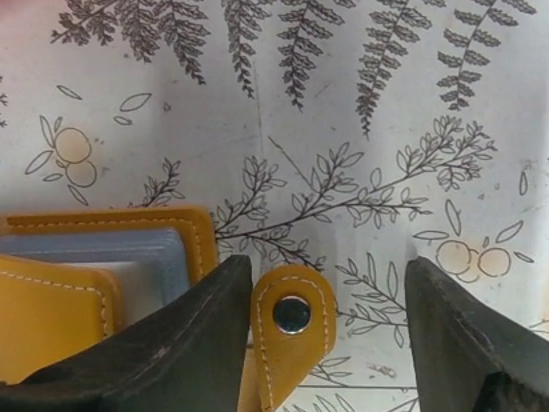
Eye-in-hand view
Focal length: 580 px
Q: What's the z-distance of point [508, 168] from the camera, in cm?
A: approximately 13.8 cm
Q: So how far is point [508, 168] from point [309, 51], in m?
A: approximately 0.057 m
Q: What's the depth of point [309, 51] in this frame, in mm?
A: approximately 140 mm
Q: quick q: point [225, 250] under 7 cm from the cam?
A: no
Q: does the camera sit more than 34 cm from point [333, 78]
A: no
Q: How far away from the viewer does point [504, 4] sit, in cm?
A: approximately 12.8 cm
